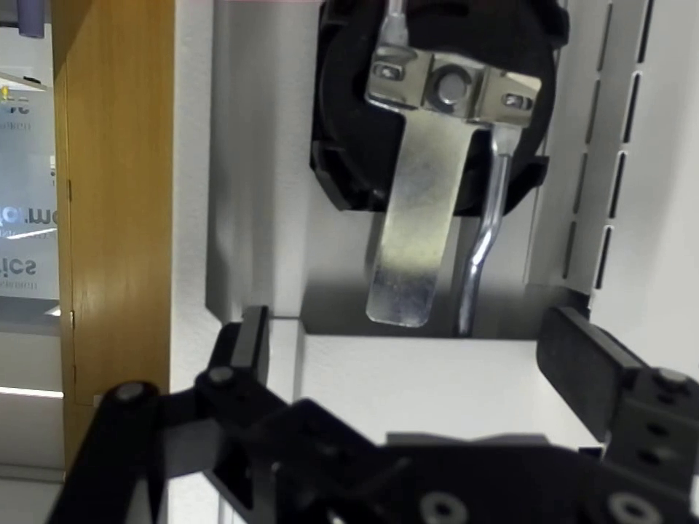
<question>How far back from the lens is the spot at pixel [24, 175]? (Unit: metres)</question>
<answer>2.413 m</answer>
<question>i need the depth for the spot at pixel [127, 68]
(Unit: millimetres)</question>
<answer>2253 mm</answer>
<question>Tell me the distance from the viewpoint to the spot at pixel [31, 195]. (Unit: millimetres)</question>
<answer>2425 mm</answer>
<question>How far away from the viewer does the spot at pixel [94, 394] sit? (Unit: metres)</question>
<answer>2.442 m</answer>
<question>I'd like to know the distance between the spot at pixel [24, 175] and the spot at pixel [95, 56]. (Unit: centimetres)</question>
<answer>72.1 cm</answer>
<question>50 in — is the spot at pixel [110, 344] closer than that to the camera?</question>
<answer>No</answer>
